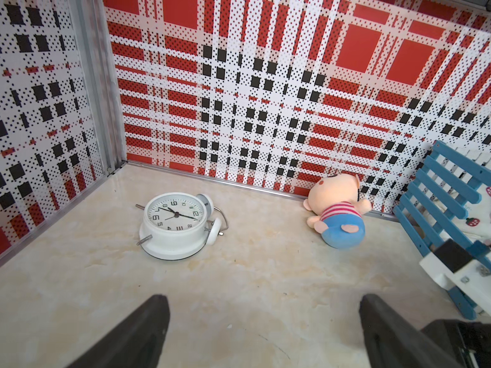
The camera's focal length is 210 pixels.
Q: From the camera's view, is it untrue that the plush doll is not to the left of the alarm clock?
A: no
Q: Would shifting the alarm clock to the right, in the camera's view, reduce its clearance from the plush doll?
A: yes
